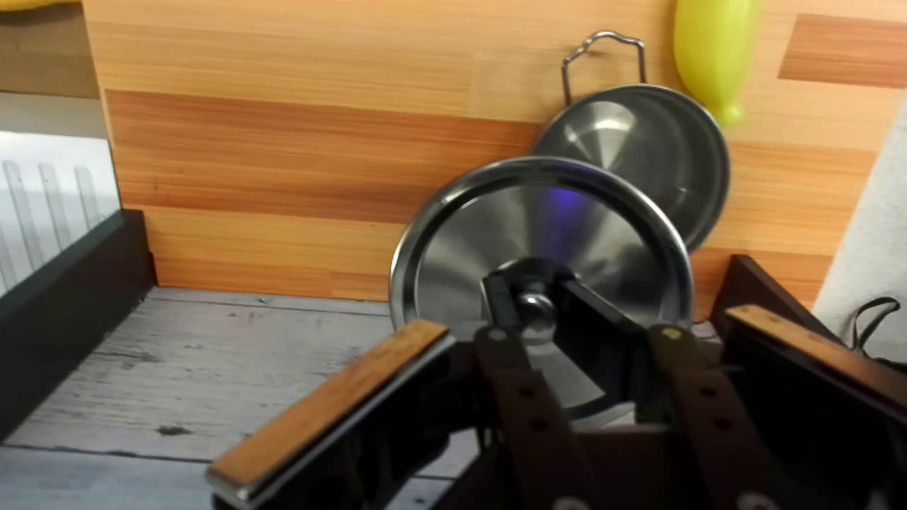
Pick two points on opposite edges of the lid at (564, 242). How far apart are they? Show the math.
True span ≈ 10.0 cm
Edge pixels: (395, 253), (678, 236)
Span in the image = √((678 - 395)² + (253 - 236)²) = 284 px
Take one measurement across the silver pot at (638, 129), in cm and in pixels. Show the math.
True span ≈ 9.4 cm
Edge pixels: (563, 82), (728, 185)
Span in the image = √((728 - 563)² + (185 - 82)²) = 195 px
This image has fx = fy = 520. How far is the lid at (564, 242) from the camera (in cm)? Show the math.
Distance = focal length × true span / span in the image = 520 × 10.0 / 284 = 18.3 cm
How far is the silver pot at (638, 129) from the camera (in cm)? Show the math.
Distance = focal length × true span / span in the image = 520 × 9.4 / 195 = 25.1 cm
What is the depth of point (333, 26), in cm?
25.3
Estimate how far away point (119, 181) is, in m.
0.282
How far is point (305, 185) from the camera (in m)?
0.287
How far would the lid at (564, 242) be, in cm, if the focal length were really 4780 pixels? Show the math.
Distance = focal length × true span / span in the image = 4780 × 10.0 / 284 = 168.3 cm
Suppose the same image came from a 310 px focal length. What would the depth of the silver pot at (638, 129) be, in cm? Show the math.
Distance = focal length × true span / span in the image = 310 × 9.4 / 195 = 14.9 cm
